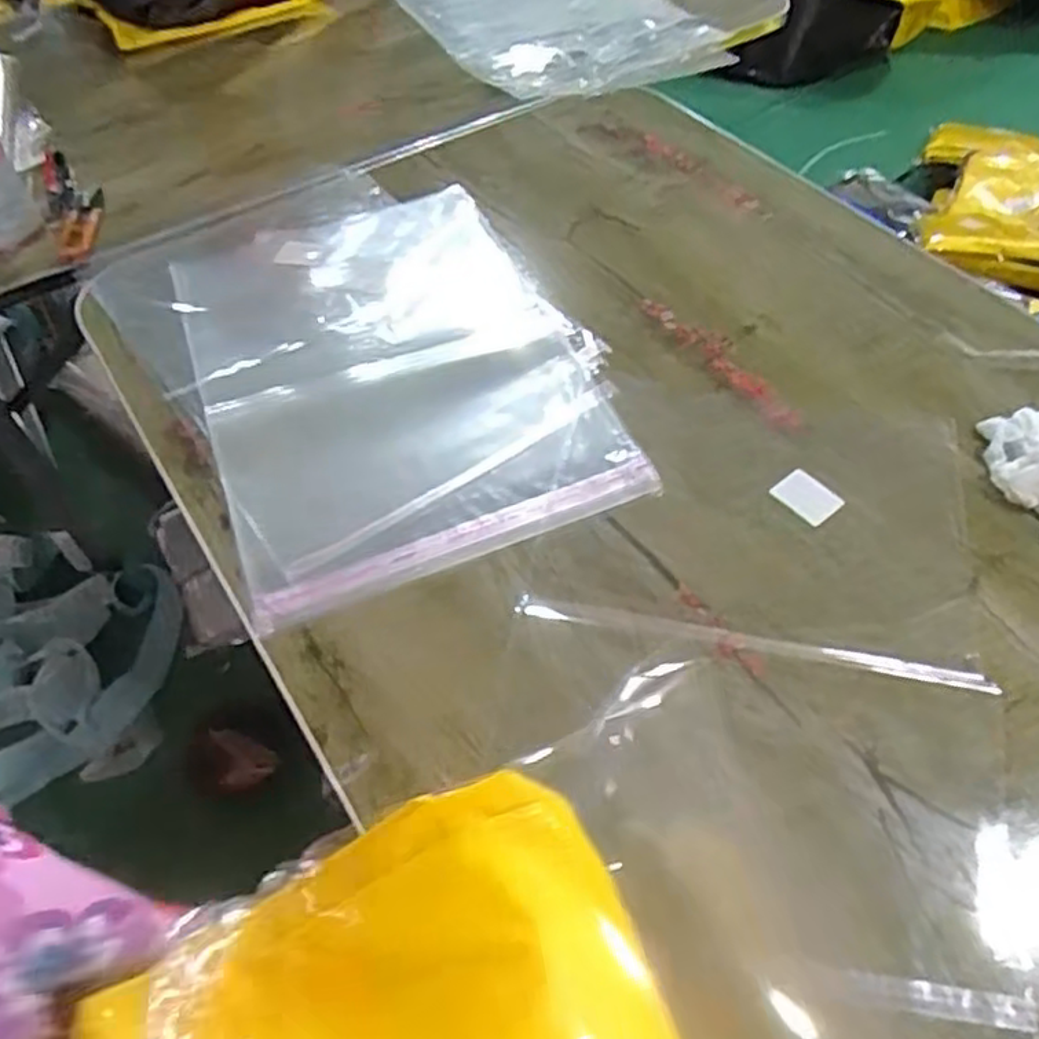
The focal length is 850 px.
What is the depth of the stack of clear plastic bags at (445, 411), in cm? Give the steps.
Opposite edges: (221, 485), (595, 348)
Real size ≈ 29.2 cm
Apparent size = √((595 − 221)² + (485 − 348)²) = 398 px
Depth = focal length × real size / apparent size = 850 × 29.2 / 398 = 62.4 cm
